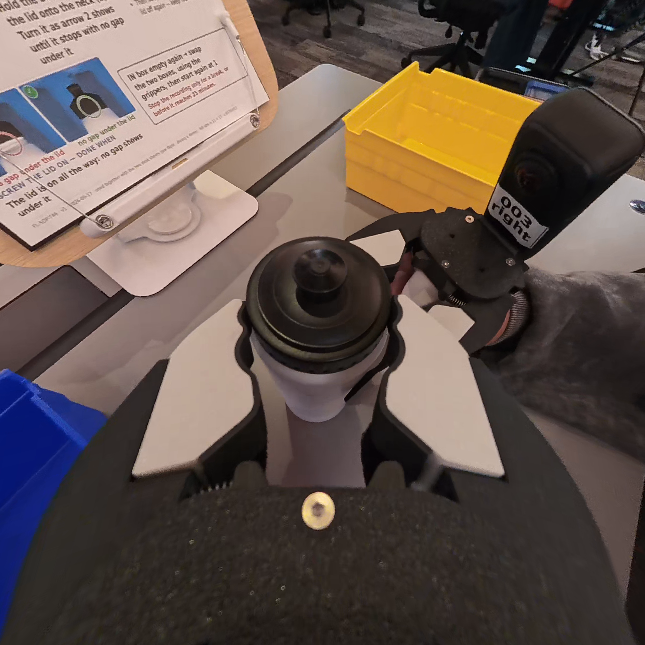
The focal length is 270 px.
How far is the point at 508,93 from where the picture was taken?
394 mm

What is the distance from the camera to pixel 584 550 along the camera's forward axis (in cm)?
4.7

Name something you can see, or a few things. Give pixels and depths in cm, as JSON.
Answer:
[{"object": "tilted wooden board", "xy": [265, 70], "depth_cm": 31.4}, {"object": "grey tabletop", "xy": [307, 195], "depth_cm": 43.9}, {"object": "black lid", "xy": [317, 296], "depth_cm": 10.5}, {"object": "blue bin", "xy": [38, 464], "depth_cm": 25.6}, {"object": "printed instruction sheet", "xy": [115, 87], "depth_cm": 22.5}, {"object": "white stand", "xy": [167, 244], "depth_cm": 38.2}]

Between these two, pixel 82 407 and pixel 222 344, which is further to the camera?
pixel 82 407

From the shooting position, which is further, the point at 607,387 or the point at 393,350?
the point at 607,387

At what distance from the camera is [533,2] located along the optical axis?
4.315 ft

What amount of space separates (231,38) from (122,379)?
378mm

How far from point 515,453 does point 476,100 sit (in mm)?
553

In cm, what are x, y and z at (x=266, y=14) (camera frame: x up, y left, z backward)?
(267.1, 48.5, -234.5)

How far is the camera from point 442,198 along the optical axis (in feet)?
1.18

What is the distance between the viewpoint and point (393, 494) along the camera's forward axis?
0.05m

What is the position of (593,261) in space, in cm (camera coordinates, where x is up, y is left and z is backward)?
(8.9, -39.2, -39.2)

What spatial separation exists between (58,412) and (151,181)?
0.20 metres

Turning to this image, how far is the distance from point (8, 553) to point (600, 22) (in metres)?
4.24

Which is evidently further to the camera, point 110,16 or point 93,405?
point 93,405

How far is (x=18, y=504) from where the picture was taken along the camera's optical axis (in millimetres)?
248

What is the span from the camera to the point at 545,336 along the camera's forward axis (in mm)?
244

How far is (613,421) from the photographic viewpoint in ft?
0.95
